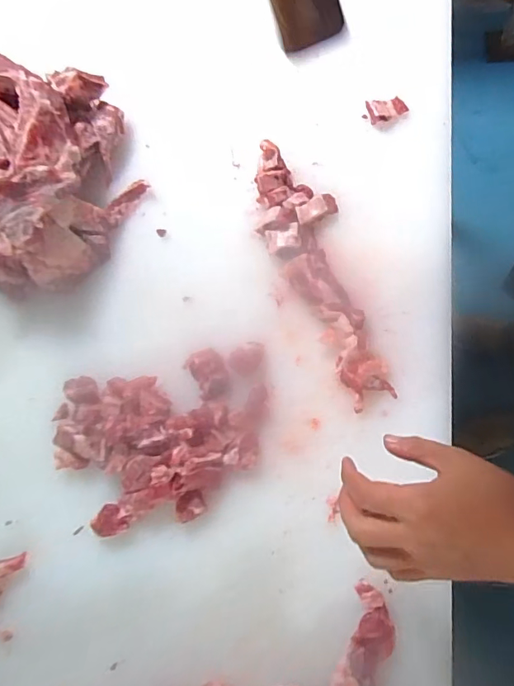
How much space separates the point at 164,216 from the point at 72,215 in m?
0.10

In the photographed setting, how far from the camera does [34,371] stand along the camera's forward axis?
614 mm

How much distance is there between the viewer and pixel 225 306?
0.56m

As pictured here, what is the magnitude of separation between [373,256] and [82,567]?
43.1 centimetres

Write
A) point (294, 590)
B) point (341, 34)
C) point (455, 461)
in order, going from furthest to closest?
point (294, 590)
point (455, 461)
point (341, 34)

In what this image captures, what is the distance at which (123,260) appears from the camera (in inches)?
24.14

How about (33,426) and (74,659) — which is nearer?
(74,659)

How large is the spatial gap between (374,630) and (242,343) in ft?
0.98

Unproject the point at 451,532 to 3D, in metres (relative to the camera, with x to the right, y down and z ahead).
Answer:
(0.141, 0.128, 0.340)

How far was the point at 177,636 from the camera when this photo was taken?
520mm

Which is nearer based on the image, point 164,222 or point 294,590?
point 294,590

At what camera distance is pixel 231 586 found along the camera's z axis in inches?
20.41

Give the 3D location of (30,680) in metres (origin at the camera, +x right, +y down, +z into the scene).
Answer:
(-0.190, 0.291, 0.548)

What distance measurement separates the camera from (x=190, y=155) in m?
0.62

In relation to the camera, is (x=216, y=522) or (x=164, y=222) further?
(x=164, y=222)

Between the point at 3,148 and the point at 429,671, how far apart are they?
0.69 meters

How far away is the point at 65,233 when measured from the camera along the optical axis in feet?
1.92

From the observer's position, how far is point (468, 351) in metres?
1.17

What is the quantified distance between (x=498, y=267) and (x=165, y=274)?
3.522 ft

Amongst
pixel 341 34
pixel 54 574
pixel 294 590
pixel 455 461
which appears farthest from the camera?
pixel 54 574

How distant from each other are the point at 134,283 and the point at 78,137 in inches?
7.77

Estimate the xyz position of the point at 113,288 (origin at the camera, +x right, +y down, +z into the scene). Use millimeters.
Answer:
(-158, -76, 605)

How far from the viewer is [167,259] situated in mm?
600
